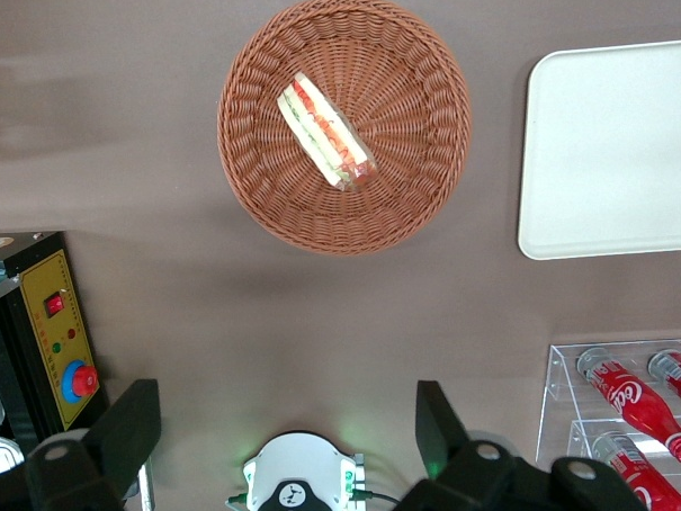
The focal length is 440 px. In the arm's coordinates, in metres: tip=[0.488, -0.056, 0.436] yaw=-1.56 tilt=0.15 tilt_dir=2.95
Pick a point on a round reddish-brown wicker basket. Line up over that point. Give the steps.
Round reddish-brown wicker basket: at (411, 117)
Going straight down, the gripper lands at: (321, 187)
Gap right in the image ≈ 0.110 m
Gap up in the image ≈ 0.086 m
Image right, in the arm's axes = (cos(yaw), sin(yaw)) = (cos(-1.56), sin(-1.56)) = (0.011, -1.000)
Image up, in the arm's axes = (-sin(yaw), cos(yaw)) = (1.000, 0.011)
Move = gap right × image right + gap up × image up = 0.110 × (0.011, -1.000) + 0.086 × (1.000, 0.011) = (0.087, -0.109) m
Target = tip + move = (0.488, -0.056) + (0.087, -0.109) = (0.575, -0.165) m
Distance to move = √(0.087² + (-0.109)²) = 0.139 m
Already lined up (within 0.02 m)? 0.139 ≥ 0.02, so no
